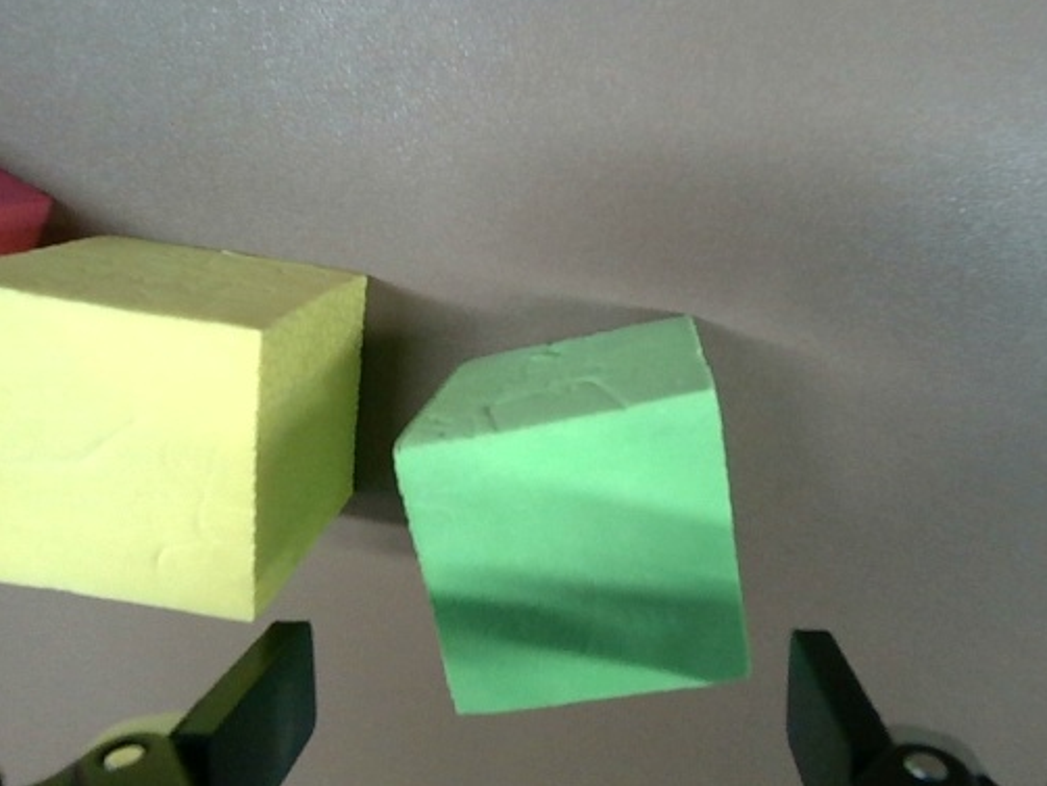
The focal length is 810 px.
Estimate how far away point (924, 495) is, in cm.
21.2
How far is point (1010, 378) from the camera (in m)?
0.202
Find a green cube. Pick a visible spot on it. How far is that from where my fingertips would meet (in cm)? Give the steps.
Where the fingertips would meet: at (552, 671), depth ≈ 16.4 cm
Green cube: at (578, 526), depth ≈ 15.0 cm
Forward = object depth − fingertip depth = 15.0 − 16.4 = -1.4 cm
Right of the fingertips ≈ 0.6 cm
Down from the fingertips ≈ -3.2 cm
Total distance = √(forward² + right² + down²) = √((-1.4)² + 0.6² + (-3.2)²) = 3.5 cm
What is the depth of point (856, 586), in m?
0.220
